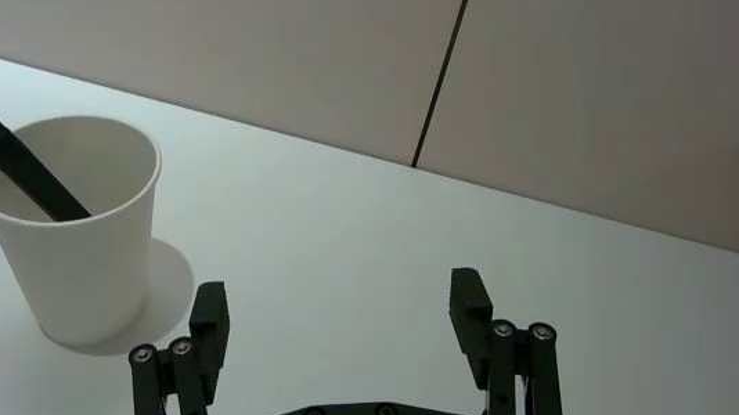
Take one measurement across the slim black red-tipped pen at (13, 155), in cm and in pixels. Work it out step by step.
True size ≈ 1.7 cm
Opposite edges: (0, 169), (24, 145)
Size in pixels = √((24 - 0)² + (169 - 145)²) = 34 px
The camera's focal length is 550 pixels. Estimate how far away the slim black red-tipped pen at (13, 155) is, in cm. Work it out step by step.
Depth = focal length · true size / size in pixels = 550 · 1.7 / 34 = 27.5 cm
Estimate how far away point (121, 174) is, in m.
0.322
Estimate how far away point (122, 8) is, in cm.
48.5
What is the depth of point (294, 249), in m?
0.406
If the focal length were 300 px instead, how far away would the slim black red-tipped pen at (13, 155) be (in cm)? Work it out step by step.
Depth = focal length · true size / size in pixels = 300 · 1.7 / 34 = 15.0 cm
